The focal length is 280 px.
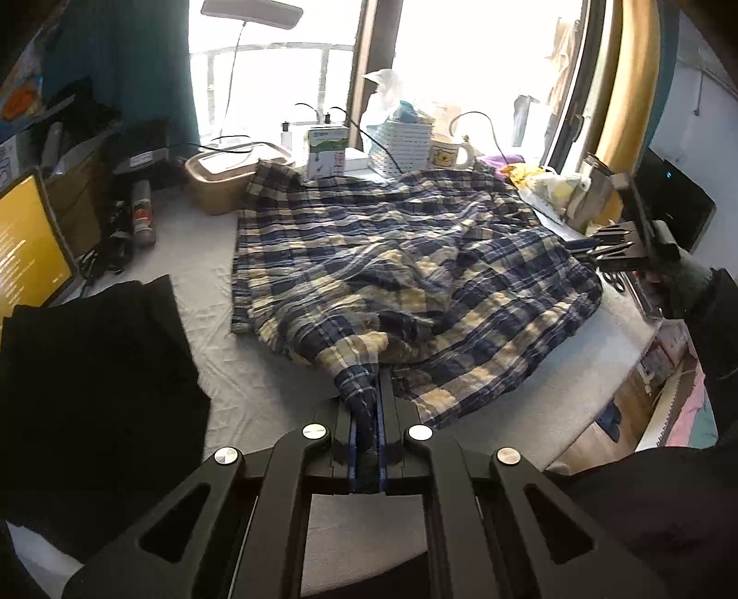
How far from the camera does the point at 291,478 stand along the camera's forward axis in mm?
58

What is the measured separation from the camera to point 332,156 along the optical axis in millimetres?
388

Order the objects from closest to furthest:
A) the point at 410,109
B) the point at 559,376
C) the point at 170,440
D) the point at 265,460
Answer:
the point at 265,460
the point at 170,440
the point at 559,376
the point at 410,109

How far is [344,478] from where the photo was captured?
66 mm

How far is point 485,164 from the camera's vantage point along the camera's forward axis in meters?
0.509

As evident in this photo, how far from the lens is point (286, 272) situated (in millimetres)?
274

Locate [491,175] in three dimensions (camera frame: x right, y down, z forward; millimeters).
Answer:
(251, -261, 482)

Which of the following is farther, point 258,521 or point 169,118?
point 169,118

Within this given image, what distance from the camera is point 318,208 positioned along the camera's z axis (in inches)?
14.45

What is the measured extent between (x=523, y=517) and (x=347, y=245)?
0.978ft

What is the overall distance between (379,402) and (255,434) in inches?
4.90

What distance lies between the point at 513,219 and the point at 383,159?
0.816 feet

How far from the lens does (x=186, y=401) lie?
171 mm

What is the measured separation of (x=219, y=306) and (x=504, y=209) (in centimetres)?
44.3

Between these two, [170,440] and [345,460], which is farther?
[170,440]

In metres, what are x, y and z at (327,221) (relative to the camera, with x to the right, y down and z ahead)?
(-0.049, -0.107, 0.346)

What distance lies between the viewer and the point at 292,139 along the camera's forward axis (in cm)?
41.6
